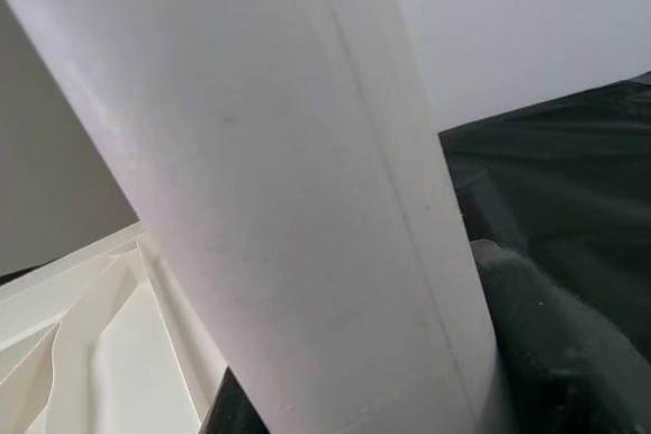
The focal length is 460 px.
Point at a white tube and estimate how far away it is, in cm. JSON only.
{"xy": [261, 128], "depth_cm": 5.9}
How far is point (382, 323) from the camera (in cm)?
5.4
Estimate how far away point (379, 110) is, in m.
0.065
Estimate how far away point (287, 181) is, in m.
0.060
